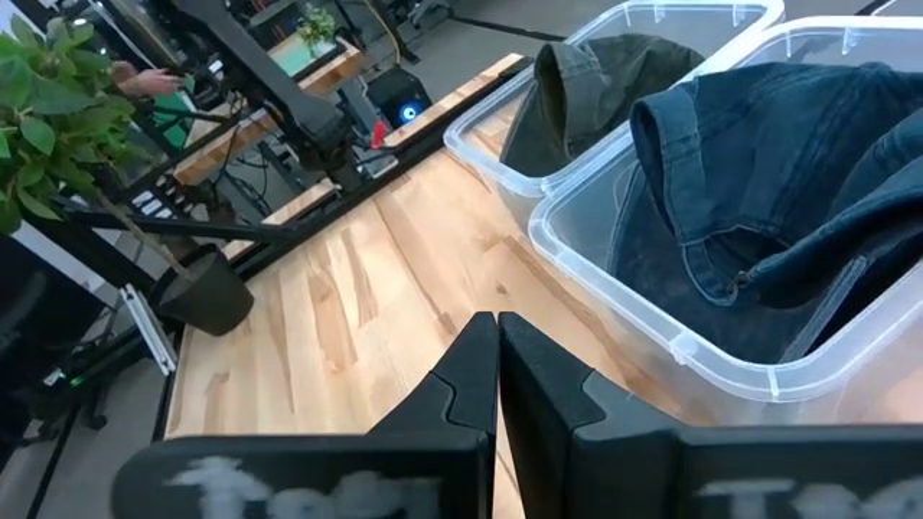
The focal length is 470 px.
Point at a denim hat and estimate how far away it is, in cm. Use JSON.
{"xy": [597, 74], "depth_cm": 43.6}
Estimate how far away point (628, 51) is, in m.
0.446
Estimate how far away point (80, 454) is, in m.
2.230
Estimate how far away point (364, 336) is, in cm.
54.3
